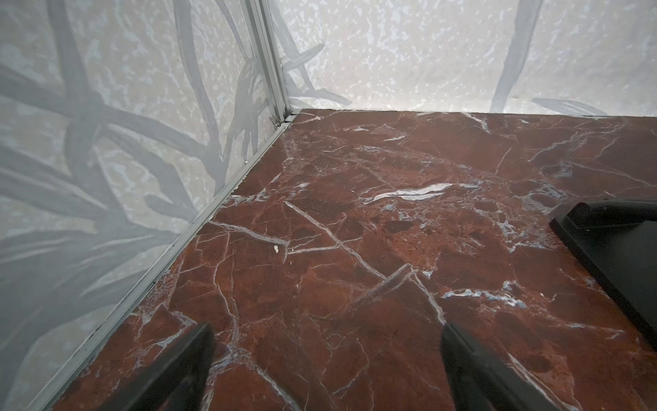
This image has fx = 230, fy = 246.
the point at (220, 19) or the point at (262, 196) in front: The point at (262, 196)
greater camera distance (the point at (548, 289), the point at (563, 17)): The point at (563, 17)
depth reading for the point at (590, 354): 14 centimetres
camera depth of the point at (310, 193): 28 centimetres
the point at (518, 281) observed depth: 18 centimetres
